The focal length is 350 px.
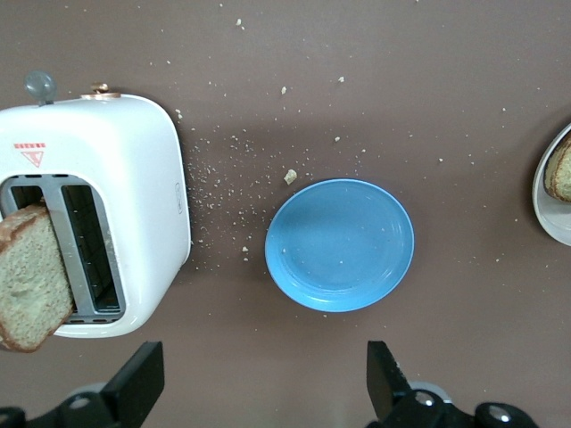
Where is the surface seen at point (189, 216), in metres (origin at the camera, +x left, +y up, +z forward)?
(0.133, 0.002, 0.463)

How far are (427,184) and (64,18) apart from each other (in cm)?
46.6

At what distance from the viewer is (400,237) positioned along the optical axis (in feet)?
1.521

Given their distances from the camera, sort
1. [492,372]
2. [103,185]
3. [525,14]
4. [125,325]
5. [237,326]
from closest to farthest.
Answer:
1. [103,185]
2. [125,325]
3. [525,14]
4. [237,326]
5. [492,372]

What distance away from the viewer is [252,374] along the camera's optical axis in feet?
1.879

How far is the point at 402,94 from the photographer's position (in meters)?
0.407

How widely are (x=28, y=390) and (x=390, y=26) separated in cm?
77.5

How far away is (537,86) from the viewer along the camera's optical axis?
0.404 m

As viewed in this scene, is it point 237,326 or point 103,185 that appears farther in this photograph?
point 237,326

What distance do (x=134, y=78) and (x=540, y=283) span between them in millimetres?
621

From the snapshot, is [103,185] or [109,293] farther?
[109,293]

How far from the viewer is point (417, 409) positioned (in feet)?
0.324

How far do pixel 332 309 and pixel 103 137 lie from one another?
1.188ft

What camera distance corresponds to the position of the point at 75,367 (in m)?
0.564

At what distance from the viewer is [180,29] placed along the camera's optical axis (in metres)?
0.379

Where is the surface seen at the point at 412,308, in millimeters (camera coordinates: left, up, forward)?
(-189, -138, 524)

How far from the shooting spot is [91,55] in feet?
1.273
